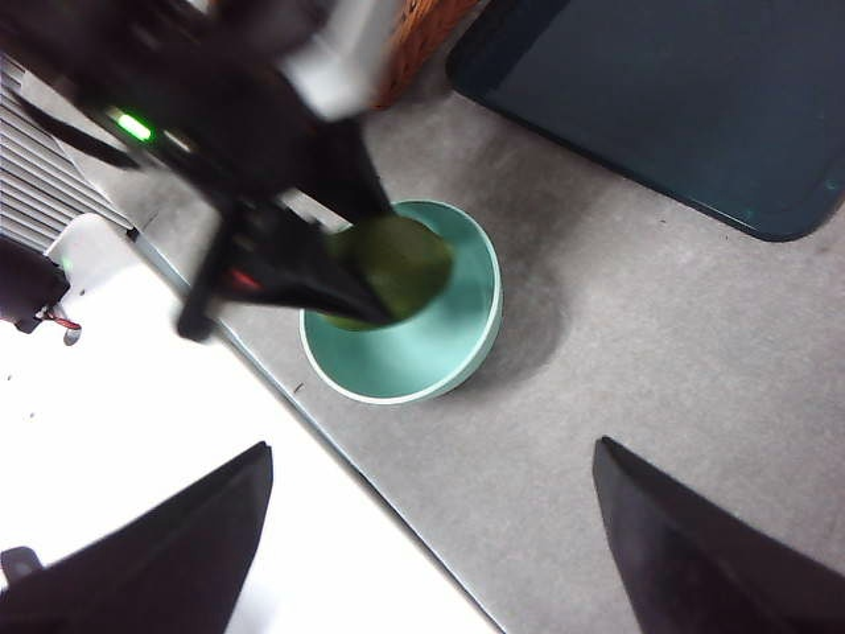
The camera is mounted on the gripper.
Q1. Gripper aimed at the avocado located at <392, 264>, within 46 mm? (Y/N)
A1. Y

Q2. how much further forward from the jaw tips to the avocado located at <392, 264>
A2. approximately 15.7 cm

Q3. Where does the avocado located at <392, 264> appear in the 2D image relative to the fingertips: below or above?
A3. above

